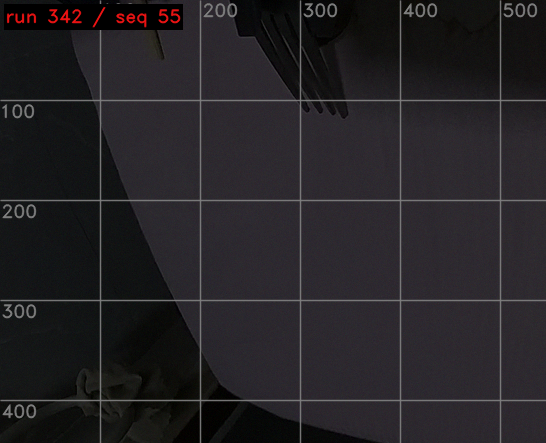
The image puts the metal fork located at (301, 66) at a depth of 13.5 centimeters.
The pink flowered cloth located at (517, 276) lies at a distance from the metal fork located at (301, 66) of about 11.1 centimeters.
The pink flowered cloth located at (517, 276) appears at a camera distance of 13.6 centimeters.
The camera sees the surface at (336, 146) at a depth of 14.8 centimeters.
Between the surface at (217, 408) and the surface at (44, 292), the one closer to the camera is the surface at (44, 292).
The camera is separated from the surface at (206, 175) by 19.4 centimeters.
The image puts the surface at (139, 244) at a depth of 78.4 centimeters.
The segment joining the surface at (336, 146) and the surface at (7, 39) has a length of 61.8 centimeters.
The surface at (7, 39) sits 51.2 centimeters from the camera.
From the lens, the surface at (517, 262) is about 13.3 centimeters away.
